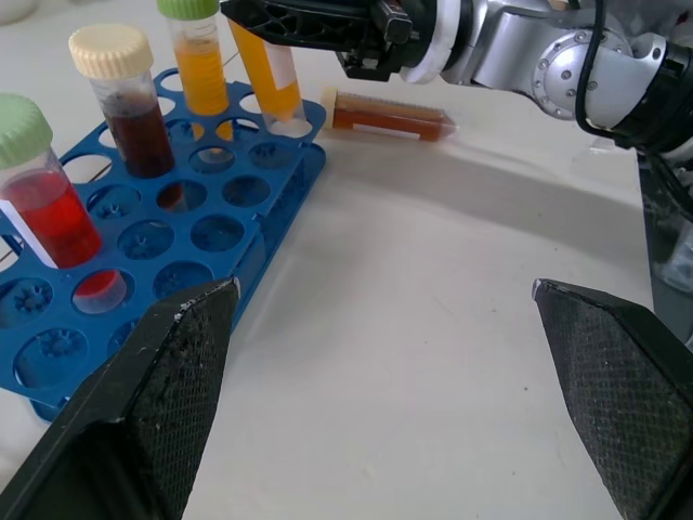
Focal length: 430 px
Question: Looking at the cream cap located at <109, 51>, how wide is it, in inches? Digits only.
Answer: 1.3

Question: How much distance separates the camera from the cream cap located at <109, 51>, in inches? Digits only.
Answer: 7.7

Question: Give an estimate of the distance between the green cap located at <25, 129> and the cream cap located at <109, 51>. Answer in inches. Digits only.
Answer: 2.3

